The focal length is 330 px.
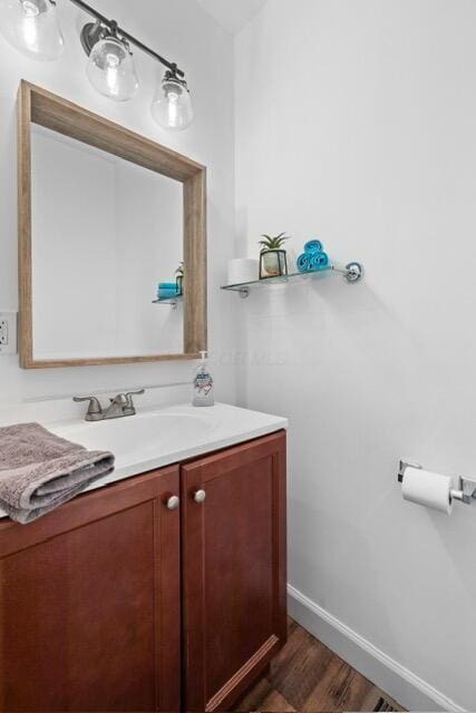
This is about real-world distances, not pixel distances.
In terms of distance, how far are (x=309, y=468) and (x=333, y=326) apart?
1.85 feet

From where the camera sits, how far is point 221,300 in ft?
5.03

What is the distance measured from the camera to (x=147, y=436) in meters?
1.12

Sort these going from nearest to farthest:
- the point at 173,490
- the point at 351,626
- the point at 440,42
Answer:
the point at 173,490 → the point at 440,42 → the point at 351,626

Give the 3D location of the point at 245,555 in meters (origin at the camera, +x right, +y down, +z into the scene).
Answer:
(0.02, 0.57, 0.96)

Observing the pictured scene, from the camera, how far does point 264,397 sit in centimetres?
148

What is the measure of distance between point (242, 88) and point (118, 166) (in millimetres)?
773

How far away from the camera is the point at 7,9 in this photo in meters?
0.90

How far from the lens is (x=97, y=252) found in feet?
3.89

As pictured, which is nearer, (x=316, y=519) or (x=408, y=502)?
(x=408, y=502)

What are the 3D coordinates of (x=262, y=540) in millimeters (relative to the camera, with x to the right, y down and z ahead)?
(74, 557, 1012)

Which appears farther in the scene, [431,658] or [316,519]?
[316,519]

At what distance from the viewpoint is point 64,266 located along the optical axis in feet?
3.64

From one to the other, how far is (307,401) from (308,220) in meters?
0.71

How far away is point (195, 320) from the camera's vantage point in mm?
1411

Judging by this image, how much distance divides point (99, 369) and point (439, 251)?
112cm

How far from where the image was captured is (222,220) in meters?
1.53

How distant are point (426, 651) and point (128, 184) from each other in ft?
6.01

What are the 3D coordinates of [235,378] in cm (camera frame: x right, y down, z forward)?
(-1, 10, 159)

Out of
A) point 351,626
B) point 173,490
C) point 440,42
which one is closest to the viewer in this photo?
point 173,490

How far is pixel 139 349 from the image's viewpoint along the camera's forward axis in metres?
1.27

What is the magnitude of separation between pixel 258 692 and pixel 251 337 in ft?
4.15
